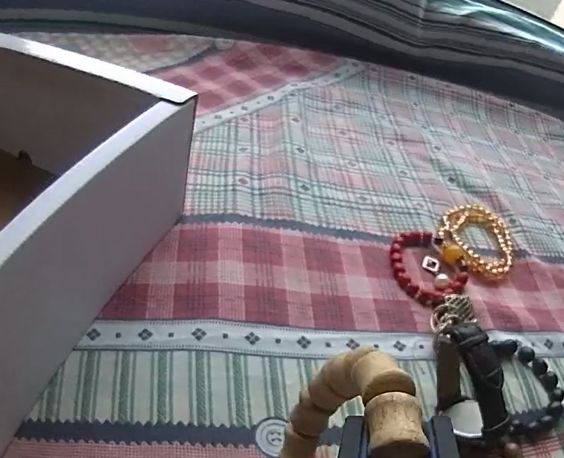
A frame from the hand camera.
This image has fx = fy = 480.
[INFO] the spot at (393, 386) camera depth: 0.109 m
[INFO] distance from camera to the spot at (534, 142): 0.609 m
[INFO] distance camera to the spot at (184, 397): 0.253 m
